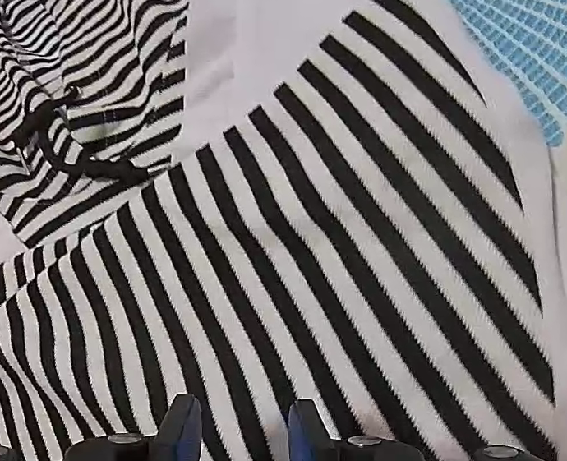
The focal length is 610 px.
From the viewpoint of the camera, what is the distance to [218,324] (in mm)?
246

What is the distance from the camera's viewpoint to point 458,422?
7.58 inches

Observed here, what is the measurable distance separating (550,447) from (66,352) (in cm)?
21.2

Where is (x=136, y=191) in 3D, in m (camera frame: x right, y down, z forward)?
(-0.074, -0.020, 0.304)

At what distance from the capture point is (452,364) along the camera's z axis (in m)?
0.202

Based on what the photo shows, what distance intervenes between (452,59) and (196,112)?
13.1 centimetres

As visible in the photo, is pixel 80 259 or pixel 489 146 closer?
pixel 489 146

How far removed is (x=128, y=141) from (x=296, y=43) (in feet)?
0.345

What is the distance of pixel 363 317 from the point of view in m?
0.221

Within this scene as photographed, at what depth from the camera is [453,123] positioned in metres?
0.223

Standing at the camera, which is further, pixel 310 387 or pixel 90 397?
pixel 90 397

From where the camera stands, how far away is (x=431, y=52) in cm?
23.6

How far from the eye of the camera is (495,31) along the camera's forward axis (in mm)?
266

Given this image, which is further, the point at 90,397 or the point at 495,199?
the point at 90,397

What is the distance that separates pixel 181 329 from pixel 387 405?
94 mm

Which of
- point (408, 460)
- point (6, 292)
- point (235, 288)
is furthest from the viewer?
point (6, 292)

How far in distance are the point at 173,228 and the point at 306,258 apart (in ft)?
0.224

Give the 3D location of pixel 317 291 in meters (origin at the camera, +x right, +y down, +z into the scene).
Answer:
(0.013, 0.023, 0.233)

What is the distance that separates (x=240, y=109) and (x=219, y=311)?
9.8cm

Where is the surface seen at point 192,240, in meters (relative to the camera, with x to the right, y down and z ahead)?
(-0.040, 0.004, 0.268)

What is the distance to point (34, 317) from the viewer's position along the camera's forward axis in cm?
28.7

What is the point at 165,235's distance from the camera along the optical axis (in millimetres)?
274

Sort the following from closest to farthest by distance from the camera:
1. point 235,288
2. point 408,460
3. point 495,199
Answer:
point 408,460 < point 495,199 < point 235,288
